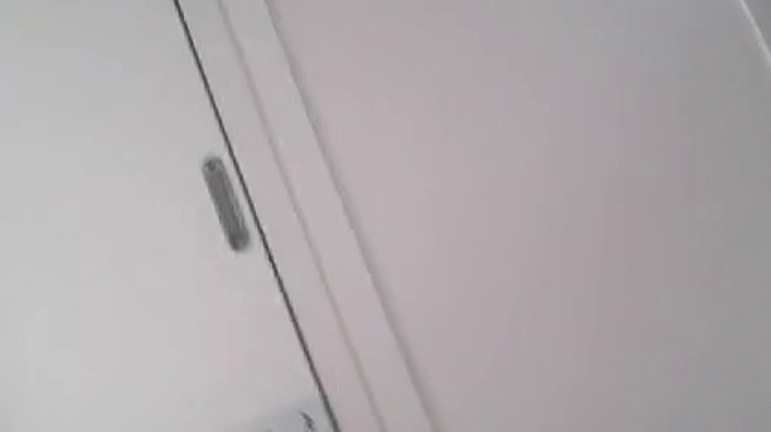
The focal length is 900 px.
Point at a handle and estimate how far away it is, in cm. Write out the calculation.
Position in the image: (219, 184)
Edge pixels: (209, 156), (242, 248)
Size in the image = sqrt((242 - 209)**2 + (248 - 156)**2) = 98 px
Actual size ~ 10.8 cm
Distance = focal length * actual size / size in the image = 900 * 10.8 / 98 = 99.2 cm
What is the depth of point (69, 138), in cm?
102.0
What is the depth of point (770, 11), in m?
0.935
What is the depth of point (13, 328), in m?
0.996
